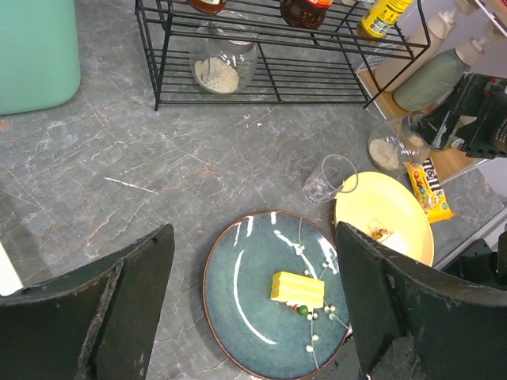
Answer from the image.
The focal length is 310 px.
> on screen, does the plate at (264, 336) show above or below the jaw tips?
below
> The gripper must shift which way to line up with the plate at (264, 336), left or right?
right
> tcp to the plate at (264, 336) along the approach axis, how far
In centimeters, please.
approx. 2.8 cm
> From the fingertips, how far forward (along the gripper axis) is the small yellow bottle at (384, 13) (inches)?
approx. 15.8 in
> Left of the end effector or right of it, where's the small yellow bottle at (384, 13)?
right
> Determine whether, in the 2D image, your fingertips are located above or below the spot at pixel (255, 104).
below
